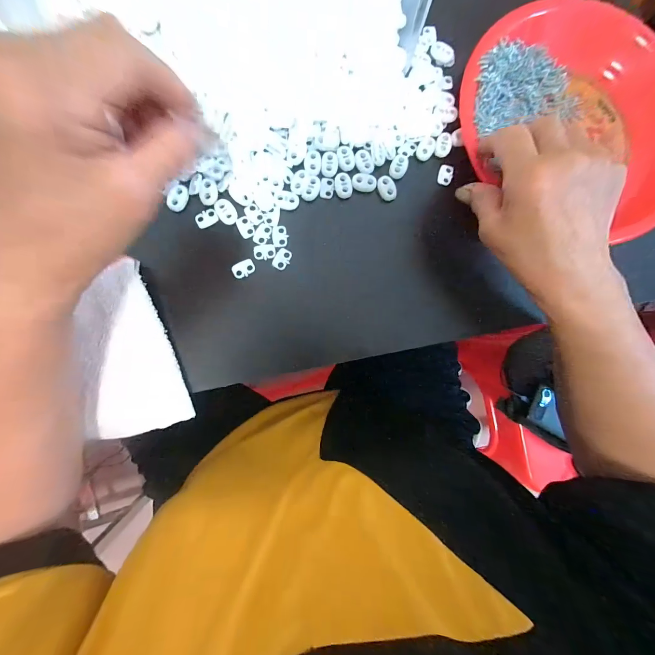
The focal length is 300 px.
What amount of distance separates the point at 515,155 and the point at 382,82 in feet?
0.477

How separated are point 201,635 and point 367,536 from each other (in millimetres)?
100

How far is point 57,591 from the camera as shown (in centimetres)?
18.1

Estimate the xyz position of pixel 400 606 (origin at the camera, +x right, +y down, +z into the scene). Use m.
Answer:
(0.037, 0.142, 0.158)

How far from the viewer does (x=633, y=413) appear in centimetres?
23.7

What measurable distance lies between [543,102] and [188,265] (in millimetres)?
370

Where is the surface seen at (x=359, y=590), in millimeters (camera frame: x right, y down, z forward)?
(16, 140, 164)

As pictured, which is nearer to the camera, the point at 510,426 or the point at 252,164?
the point at 252,164

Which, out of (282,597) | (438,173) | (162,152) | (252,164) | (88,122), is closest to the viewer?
(88,122)

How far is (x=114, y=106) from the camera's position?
4.85 inches

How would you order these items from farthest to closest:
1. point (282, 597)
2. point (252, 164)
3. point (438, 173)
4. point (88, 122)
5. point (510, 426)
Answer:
point (510, 426)
point (438, 173)
point (252, 164)
point (282, 597)
point (88, 122)

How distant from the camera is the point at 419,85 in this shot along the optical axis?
0.917ft

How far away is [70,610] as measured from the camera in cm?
17.7

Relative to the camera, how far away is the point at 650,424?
0.780 feet

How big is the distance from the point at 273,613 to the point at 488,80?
1.391ft

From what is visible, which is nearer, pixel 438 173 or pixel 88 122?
pixel 88 122

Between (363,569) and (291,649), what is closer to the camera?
(291,649)

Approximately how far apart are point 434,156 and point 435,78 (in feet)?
0.235

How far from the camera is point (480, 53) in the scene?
10.67 inches

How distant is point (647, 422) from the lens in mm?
238

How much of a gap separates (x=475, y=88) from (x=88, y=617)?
483mm

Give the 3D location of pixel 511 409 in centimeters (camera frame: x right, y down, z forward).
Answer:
(33.7, 15.0, 56.7)

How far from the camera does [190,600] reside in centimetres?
17.4
